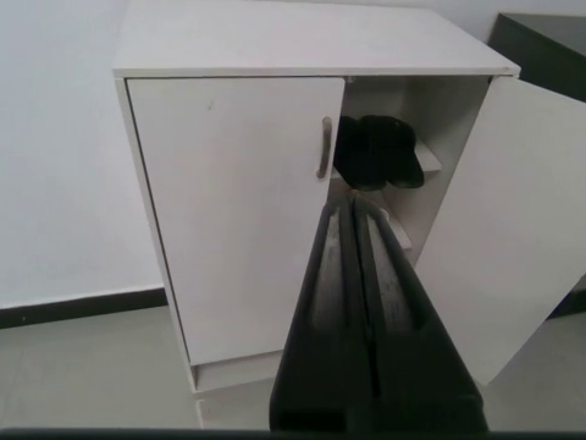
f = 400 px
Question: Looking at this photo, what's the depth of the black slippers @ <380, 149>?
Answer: 66.9 cm

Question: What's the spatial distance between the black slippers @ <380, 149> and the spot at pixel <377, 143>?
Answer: 1.6 cm

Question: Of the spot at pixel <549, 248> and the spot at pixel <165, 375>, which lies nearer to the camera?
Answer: the spot at pixel <549, 248>

